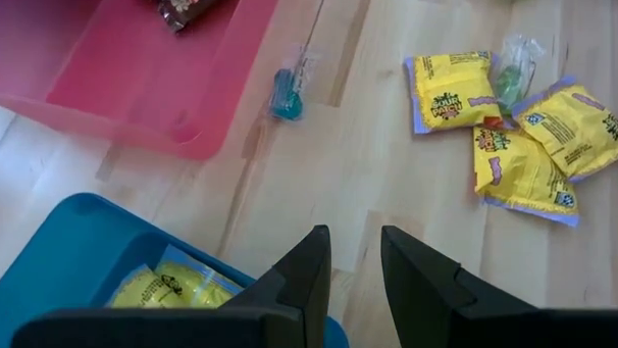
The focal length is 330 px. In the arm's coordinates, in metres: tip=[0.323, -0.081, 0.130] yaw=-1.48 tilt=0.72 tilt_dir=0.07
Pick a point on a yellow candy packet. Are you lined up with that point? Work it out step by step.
Yellow candy packet: at (584, 138)
Spot straight below the gripper: (337, 277)
Gap right in the picture ≈ 0.187 m
Gap up in the picture ≈ 0.097 m
Picture right, in the arm's axes = (cos(yaw), sin(yaw)) = (cos(-1.48), sin(-1.48)) = (0.091, -0.996)
Picture up, in the arm's axes = (-sin(yaw), cos(yaw)) = (0.996, 0.091)
Move = gap right · picture right + gap up · picture up = 0.187 · (0.091, -0.996) + 0.097 · (0.996, 0.091) = (0.114, -0.177) m
Target = tip + move = (0.323, -0.081) + (0.114, -0.177) = (0.437, -0.258) m
Length of the move = √(0.114² + (-0.177)²) = 0.211 m
Lined up (within 0.02 m)? 0.211 ≥ 0.02, so no
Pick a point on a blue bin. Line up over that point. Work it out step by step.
Blue bin: at (93, 241)
Spot straight below the gripper: (337, 277)
Gap right in the picture ≈ -0.160 m
Gap up in the picture ≈ 0.019 m
Picture right, in the arm's axes = (cos(yaw), sin(yaw)) = (cos(-1.48), sin(-1.48)) = (0.091, -0.996)
Picture up, in the arm's axes = (-sin(yaw), cos(yaw)) = (0.996, 0.091)
Move = gap right · picture right + gap up · picture up = -0.160 · (0.091, -0.996) + 0.019 · (0.996, 0.091) = (0.004, 0.161) m
Target = tip + move = (0.323, -0.081) + (0.004, 0.161) = (0.327, 0.080) m
Length of the move = √(0.004² + 0.161²) = 0.161 m
Lined up before moving (within 0.02 m)? 0.161 ≥ 0.02, so no
